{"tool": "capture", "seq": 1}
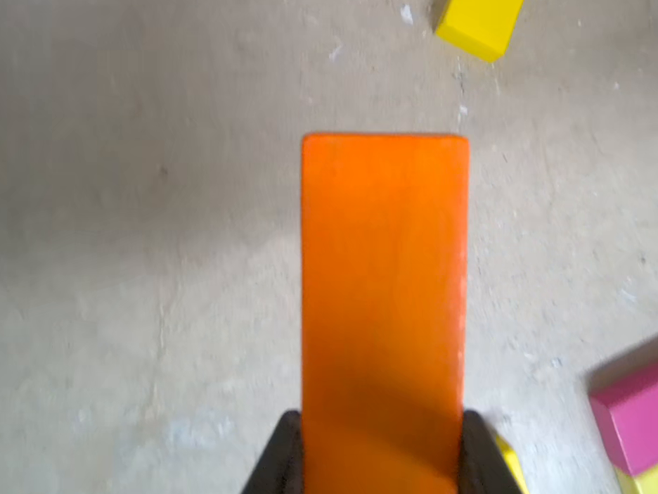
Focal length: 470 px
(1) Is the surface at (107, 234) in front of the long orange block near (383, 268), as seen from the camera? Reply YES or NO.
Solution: NO
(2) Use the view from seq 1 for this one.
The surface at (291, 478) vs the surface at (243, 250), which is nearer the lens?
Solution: surface at (291, 478)
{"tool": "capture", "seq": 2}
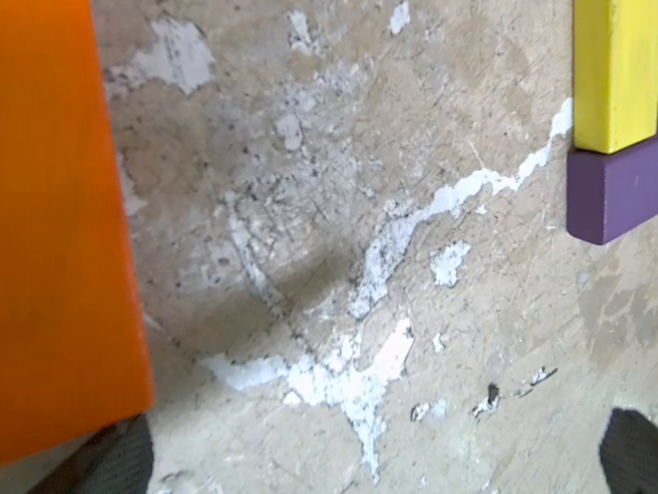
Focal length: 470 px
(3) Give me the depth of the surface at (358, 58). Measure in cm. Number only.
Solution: 11.0
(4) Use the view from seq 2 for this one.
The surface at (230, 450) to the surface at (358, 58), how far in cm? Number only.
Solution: 9.4
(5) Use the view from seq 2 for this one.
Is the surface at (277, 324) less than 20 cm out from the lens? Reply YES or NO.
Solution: YES
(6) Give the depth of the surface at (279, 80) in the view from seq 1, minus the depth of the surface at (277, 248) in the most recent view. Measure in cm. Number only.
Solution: 8.1
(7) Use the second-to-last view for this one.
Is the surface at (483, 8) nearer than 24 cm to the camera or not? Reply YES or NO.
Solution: YES
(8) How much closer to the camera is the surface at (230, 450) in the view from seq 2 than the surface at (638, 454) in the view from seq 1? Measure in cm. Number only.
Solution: 6.9
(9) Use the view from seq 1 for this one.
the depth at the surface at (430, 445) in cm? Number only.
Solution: 8.5
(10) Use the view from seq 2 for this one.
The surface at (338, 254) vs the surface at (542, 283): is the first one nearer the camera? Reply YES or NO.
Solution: YES
